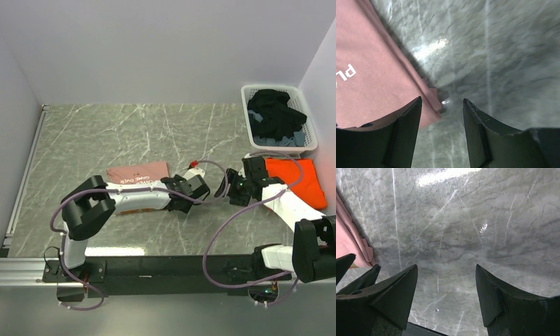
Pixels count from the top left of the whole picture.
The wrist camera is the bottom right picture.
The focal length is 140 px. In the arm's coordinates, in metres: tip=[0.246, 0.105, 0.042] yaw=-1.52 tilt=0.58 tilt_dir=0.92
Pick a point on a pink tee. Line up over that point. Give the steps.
Pink tee: pixel (348, 238)
Where the gripper would land: (458, 254)
Gap right in the picture ≈ -0.194 m
Gap up in the picture ≈ -0.004 m
Picture right, in the arm's axes = (cos(yaw), sin(yaw)) = (cos(-1.52), sin(-1.52)) = (0.051, -0.999)
Picture up, in the arm's axes = (-sin(yaw), cos(yaw)) = (0.999, 0.051)
Move = gap right × picture right + gap up × picture up = -0.194 × (0.051, -0.999) + (-0.004) × (0.999, 0.051) = (-0.014, 0.194) m
Target = tip + move = (0.246, 0.105) + (-0.014, 0.194) = (0.232, 0.299) m
Distance to move = √((-0.014)² + 0.194²) = 0.195 m
Lined up before moving (within 0.02 m)? 0.195 ≥ 0.02, so no
